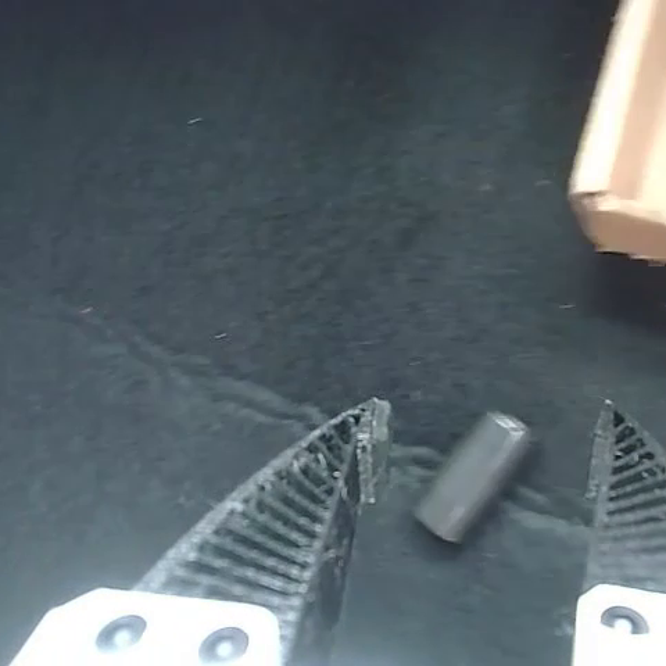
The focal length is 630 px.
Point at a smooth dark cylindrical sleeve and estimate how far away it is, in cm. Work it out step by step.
Position in the image: (475, 476)
Edges: (434, 533), (513, 417)
Size in the image = sqrt((513 - 434)^2 + (533 - 417)^2) = 140 px
Actual size: about 4.2 cm
Distance = focal length * actual size / size in the image = 630 * 4.2 / 140 = 18.9 cm
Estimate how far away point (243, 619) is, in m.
0.076
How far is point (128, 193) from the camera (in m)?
0.255
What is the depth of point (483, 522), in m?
0.189
